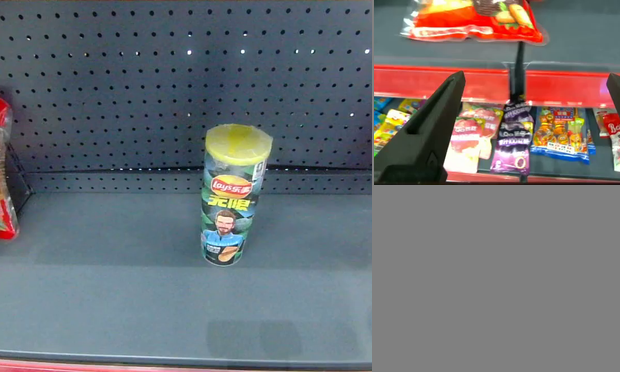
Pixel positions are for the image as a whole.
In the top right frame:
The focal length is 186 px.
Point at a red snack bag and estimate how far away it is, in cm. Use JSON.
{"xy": [476, 16], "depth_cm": 20.5}
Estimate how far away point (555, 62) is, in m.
0.183
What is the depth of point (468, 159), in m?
0.438
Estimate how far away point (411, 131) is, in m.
0.080
